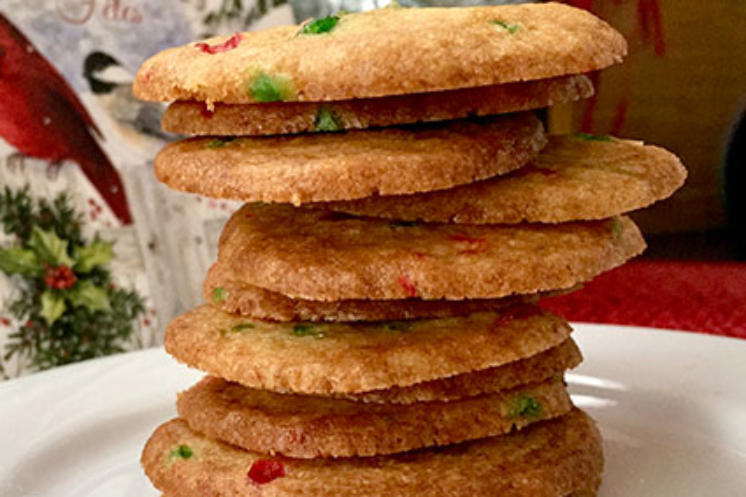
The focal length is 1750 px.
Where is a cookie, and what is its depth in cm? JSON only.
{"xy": [383, 53], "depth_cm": 22.3}
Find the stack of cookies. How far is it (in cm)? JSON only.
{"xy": [394, 273], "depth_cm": 23.1}
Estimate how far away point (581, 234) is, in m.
0.239
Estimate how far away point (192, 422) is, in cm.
25.9
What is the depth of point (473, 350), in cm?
23.8
